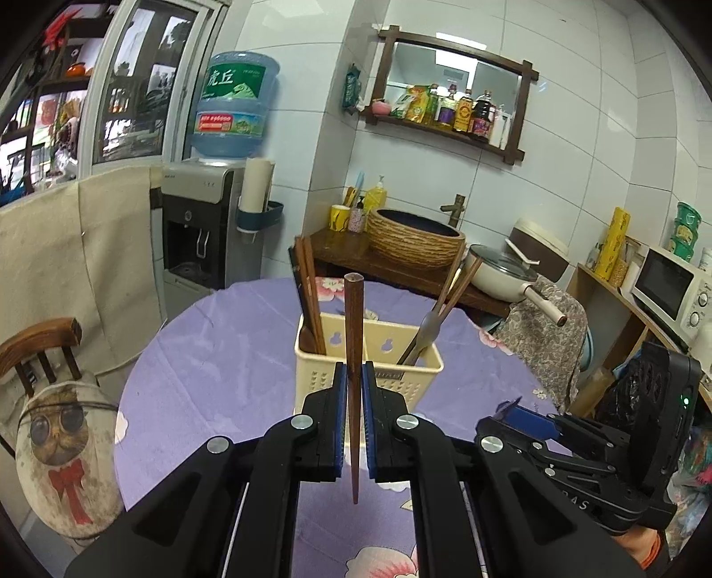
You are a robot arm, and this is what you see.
Q1. farther from camera: the spot at x=398, y=326 or the spot at x=227, y=86?
A1. The spot at x=227, y=86.

Q2. how far away is the spot at x=239, y=415 from the camera in this shot
(in metres)
A2. 0.312 m.

Q3. depth from camera for the spot at x=229, y=308
(in metres)
A3. 0.496 m.

Q4. Not the pixel distance, the real one: how far is the spot at x=229, y=308 from the spot at x=394, y=319, in metres?
A4. 0.352 m.

Q5. Determine the distance from the spot at x=157, y=438 to the spot at x=227, y=86. (in metres)
A5. 0.899 m.

Q6. How much further away from here is the spot at x=394, y=319 than the spot at x=157, y=438, in metres?
A6. 0.369 m.

